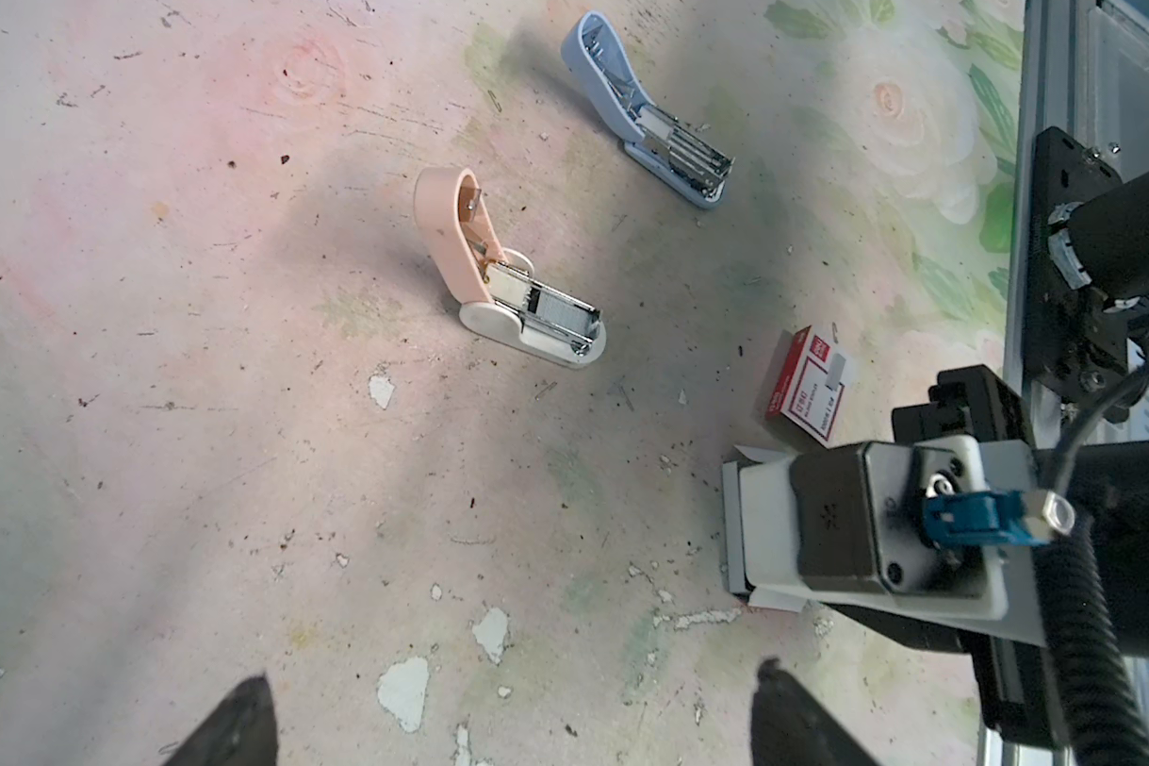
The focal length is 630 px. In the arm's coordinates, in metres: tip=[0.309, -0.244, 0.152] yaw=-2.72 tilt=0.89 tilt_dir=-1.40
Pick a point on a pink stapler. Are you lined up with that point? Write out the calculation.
Pink stapler: at (512, 308)
Where the gripper would land if lowered vertically: (379, 651)
Offset right in the picture ≈ 0.044 m
Offset up in the picture ≈ 0.120 m
Picture right, in the arm's axes = (cos(yaw), sin(yaw)) = (cos(-2.72), sin(-2.72)) = (-0.912, -0.409)
Picture up, in the arm's axes = (-sin(yaw), cos(yaw)) = (0.409, -0.912)
Move = offset right * picture right + offset up * picture up = 0.044 * (-0.912, -0.409) + 0.120 * (0.409, -0.912) = (0.009, -0.127) m
Goal = tip + move = (0.309, -0.244) + (0.009, -0.127) = (0.318, -0.371) m
Distance to move = sqrt(0.009^2 + (-0.127)^2) = 0.127 m
Lined up (within 0.02 m)? 0.127 >= 0.02, so no
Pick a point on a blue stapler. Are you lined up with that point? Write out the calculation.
Blue stapler: at (669, 150)
Where the gripper would land if lowered vertically: (379, 651)
Offset right in the picture ≈ 0.130 m
Offset up in the picture ≈ 0.214 m
Picture right, in the arm's axes = (cos(yaw), sin(yaw)) = (cos(-2.72), sin(-2.72)) = (-0.912, -0.409)
Picture up, in the arm's axes = (-sin(yaw), cos(yaw)) = (0.409, -0.912)
Move = offset right * picture right + offset up * picture up = 0.130 * (-0.912, -0.409) + 0.214 * (0.409, -0.912) = (-0.031, -0.248) m
Goal = tip + move = (0.309, -0.244) + (-0.031, -0.248) = (0.278, -0.492) m
Distance to move = sqrt((-0.031)^2 + (-0.248)^2) = 0.250 m
Lined up (within 0.02 m)? 0.250 >= 0.02, so no
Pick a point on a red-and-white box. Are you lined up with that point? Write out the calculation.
Red-and-white box: at (813, 374)
Where the gripper would land if lowered vertically: (379, 651)
Offset right in the picture ≈ 0.196 m
Offset up in the picture ≈ 0.108 m
Picture right, in the arm's axes = (cos(yaw), sin(yaw)) = (cos(-2.72), sin(-2.72)) = (-0.912, -0.409)
Picture up, in the arm's axes = (-sin(yaw), cos(yaw)) = (0.409, -0.912)
Move = offset right * picture right + offset up * picture up = 0.196 * (-0.912, -0.409) + 0.108 * (0.409, -0.912) = (-0.135, -0.179) m
Goal = tip + move = (0.309, -0.244) + (-0.135, -0.179) = (0.174, -0.423) m
Distance to move = sqrt((-0.135)^2 + (-0.179)^2) = 0.224 m
Lined up (within 0.02 m)? 0.224 >= 0.02, so no
